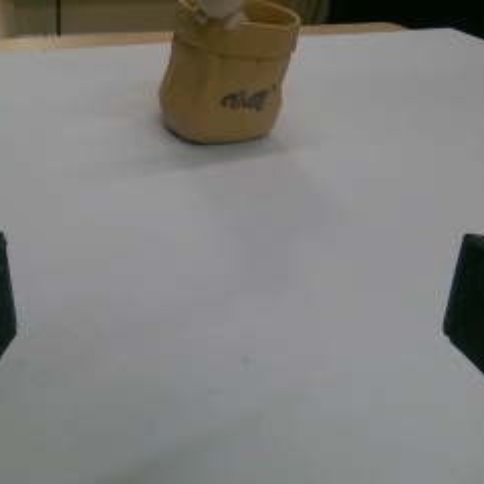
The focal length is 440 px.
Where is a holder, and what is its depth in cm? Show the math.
Position in the image: (224, 71)
Edge pixels: (169, 59), (280, 82)
Size in the image = sqrt((280 - 169)^2 + (82 - 59)^2) = 113 px
True size ≈ 7.1 cm
Depth = focal length * true size / size in the image = 440 * 7.1 / 113 = 27.6 cm
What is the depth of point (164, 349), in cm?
16.7
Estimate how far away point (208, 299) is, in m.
0.19
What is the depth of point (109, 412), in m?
0.15
